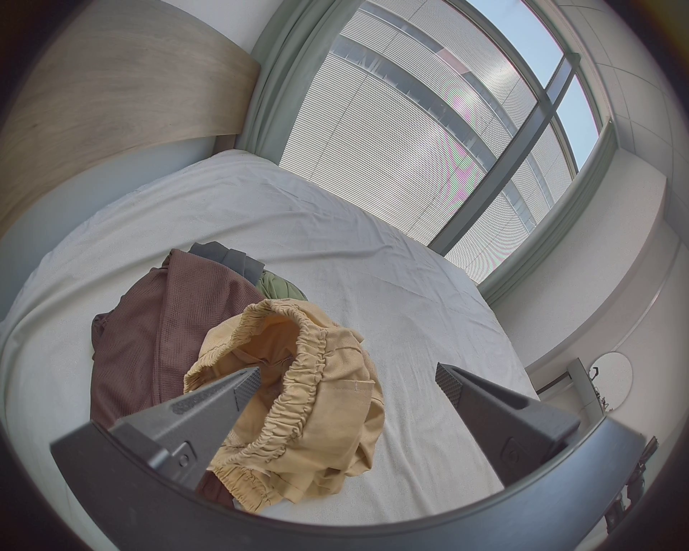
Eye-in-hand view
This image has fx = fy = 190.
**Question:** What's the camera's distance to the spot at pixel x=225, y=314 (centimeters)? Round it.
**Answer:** Roughly 21 centimeters from the viewpoint.

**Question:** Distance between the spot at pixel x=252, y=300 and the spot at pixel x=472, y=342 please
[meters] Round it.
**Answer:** ~0.79 meters

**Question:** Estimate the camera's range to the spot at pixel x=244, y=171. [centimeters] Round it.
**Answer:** The depth is 64 centimeters.

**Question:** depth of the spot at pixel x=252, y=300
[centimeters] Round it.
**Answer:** Its depth is about 24 centimeters.

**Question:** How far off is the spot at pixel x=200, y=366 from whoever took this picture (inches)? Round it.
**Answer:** Close to 5 inches.

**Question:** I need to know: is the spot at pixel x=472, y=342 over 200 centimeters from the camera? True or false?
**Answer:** false

